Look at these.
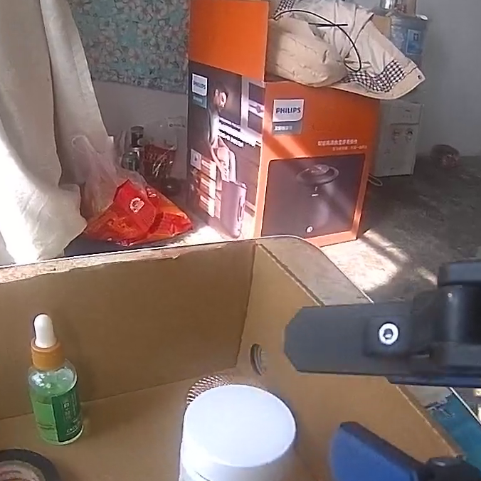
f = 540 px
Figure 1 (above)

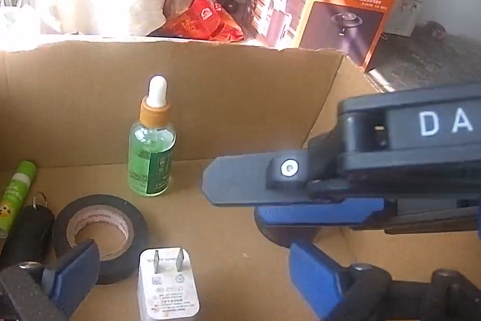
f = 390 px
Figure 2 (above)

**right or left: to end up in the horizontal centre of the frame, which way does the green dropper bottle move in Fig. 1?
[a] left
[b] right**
b

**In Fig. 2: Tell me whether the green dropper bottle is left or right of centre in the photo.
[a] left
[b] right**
a

